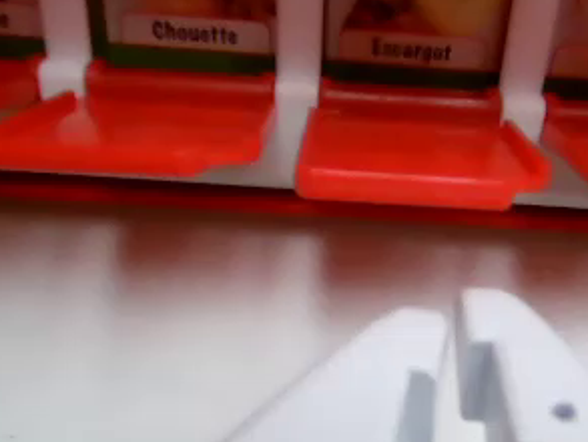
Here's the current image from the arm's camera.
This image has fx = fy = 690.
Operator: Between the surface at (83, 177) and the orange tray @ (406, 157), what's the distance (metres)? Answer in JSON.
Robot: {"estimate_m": 0.061}
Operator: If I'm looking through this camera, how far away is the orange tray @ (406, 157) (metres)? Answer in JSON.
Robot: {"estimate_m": 0.075}
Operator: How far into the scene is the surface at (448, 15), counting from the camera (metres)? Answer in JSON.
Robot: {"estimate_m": 0.097}
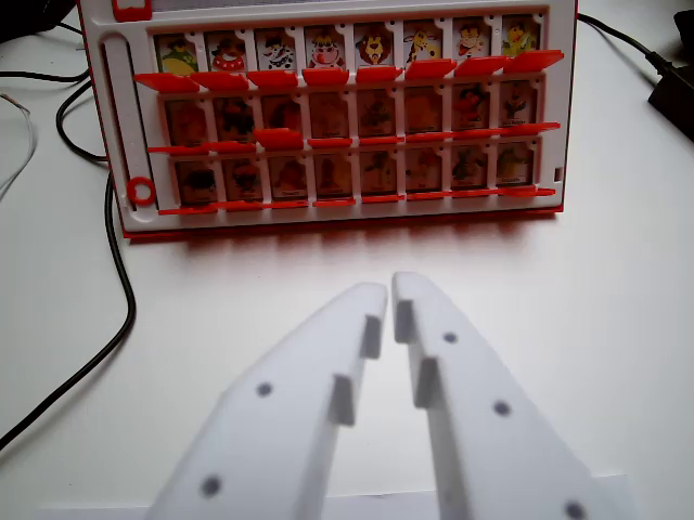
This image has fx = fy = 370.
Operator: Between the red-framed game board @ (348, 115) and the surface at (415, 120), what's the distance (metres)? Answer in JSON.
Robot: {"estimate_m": 0.046}
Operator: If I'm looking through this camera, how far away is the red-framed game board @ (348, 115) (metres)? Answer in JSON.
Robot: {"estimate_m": 0.253}
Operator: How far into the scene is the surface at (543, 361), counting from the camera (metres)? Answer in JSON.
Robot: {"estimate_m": 0.218}
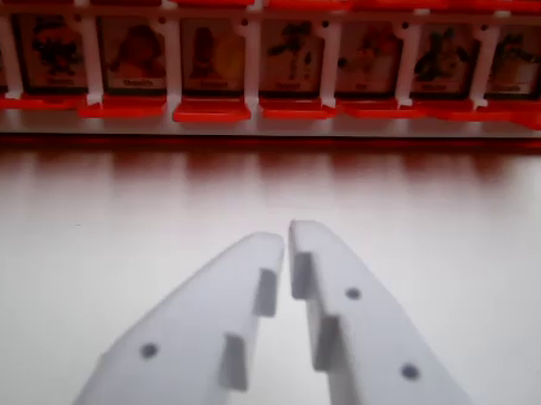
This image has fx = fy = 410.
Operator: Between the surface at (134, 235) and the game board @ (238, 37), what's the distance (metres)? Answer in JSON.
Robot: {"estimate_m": 0.090}
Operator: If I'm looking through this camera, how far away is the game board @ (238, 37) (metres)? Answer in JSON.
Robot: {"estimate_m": 0.162}
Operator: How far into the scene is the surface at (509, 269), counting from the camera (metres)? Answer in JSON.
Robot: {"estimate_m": 0.176}
